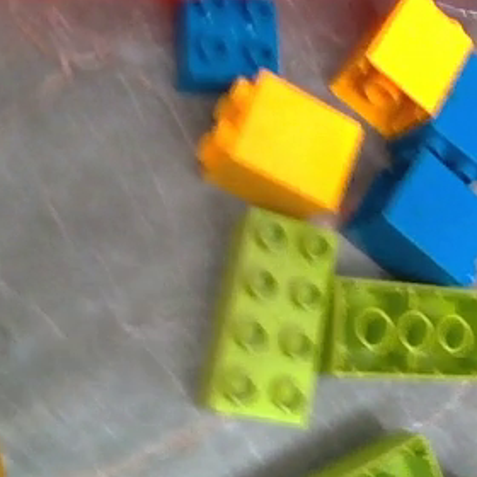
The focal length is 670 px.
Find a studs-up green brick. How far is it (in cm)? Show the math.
Pixel: (276, 293)
Edges: (253, 416), (292, 221)
Span in pixels = sqrt((292 - 253)^2 + (416 - 221)^2) = 199 px
Actual span ≈ 6.2 cm
Depth = focal length * actual span / span in pixels = 670 * 6.2 / 199 = 20.9 cm
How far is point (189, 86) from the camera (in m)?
0.228
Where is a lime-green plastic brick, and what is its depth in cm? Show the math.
Pixel: (392, 327)
Edges: (407, 378), (415, 284)
Span in pixels = sqrt((415 - 407)^2 + (378 - 284)^2) = 94 px
Actual span ≈ 3.2 cm
Depth = focal length * actual span / span in pixels = 670 * 3.2 / 94 = 22.8 cm
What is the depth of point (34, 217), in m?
0.205
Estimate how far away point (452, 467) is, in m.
0.250
